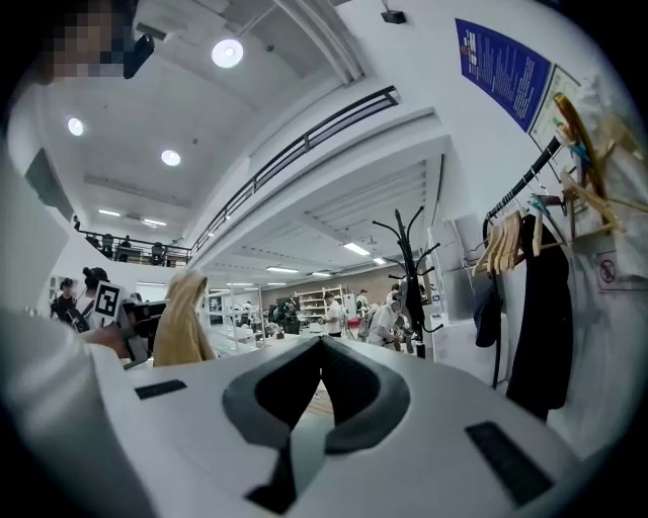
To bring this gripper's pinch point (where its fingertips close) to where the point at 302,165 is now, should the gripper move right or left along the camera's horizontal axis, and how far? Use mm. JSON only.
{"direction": "left", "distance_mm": 229}

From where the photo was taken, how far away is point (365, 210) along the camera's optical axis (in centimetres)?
249.4

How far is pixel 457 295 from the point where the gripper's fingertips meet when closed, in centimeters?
111.0

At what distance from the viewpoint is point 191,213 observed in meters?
4.61

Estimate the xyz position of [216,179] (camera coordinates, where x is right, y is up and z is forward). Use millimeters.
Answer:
(-3175, 2368, 3651)

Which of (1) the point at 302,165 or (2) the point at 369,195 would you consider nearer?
(1) the point at 302,165

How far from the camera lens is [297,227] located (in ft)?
9.25

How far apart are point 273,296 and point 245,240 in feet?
13.05

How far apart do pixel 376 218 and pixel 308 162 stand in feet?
5.84

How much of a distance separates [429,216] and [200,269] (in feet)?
18.43

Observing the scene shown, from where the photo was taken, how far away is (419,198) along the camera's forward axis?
2193mm

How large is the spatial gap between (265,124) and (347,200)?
103.29 inches

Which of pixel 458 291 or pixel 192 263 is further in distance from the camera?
pixel 192 263

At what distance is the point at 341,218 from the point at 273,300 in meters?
4.54

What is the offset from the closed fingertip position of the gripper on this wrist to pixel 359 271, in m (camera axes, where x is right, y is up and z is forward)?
(1.337, -0.384, 5.494)

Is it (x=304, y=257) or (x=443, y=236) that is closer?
(x=443, y=236)

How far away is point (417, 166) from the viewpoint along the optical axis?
4.943 feet

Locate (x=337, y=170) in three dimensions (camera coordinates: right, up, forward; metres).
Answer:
(0.129, 0.861, 1.345)

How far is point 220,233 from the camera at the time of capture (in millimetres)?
2593

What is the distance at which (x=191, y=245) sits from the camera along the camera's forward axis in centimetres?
501.1

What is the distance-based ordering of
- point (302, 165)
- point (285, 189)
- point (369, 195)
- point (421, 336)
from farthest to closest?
point (369, 195)
point (285, 189)
point (302, 165)
point (421, 336)

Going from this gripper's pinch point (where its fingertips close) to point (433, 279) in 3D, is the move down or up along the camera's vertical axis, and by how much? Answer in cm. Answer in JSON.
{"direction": "down", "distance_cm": 14.9}

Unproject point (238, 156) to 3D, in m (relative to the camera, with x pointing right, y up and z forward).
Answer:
(-2.174, 2.634, 3.150)

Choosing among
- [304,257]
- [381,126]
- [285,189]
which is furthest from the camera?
[304,257]

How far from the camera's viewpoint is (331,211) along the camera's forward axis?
95.68 inches

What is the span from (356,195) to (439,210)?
1344mm

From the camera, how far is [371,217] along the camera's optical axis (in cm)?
272.9
